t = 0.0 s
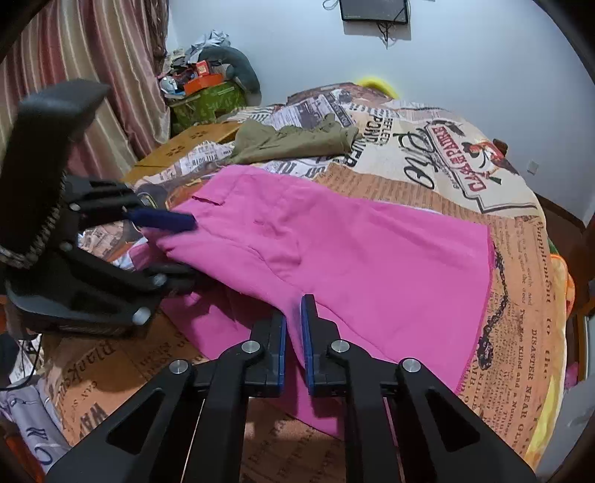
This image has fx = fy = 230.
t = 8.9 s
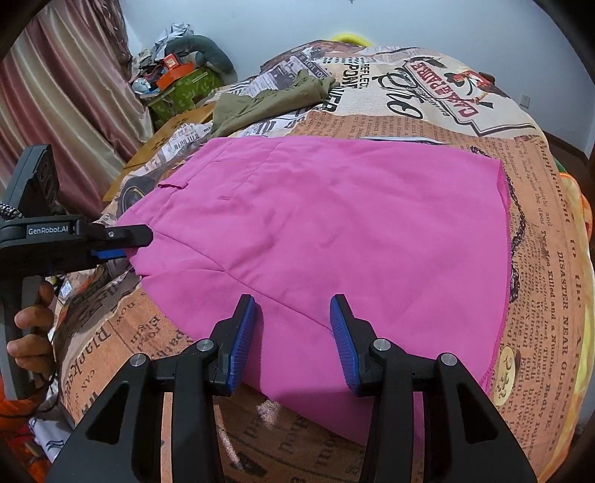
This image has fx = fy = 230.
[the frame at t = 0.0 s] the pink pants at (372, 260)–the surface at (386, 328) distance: 7 cm.
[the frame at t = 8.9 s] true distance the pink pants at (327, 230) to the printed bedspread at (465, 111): 36 cm.
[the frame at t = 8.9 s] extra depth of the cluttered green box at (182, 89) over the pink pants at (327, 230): 98 cm.
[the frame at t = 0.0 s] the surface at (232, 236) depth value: 20 cm.
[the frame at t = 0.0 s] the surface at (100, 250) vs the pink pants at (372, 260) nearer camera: The pink pants at (372, 260).
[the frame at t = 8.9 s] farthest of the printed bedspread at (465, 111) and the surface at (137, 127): The surface at (137, 127).
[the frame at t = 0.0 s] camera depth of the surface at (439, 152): 41 cm.
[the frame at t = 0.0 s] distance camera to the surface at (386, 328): 15 cm.
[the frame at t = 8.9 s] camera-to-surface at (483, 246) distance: 11 cm.
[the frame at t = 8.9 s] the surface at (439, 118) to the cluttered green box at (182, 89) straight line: 153 cm.
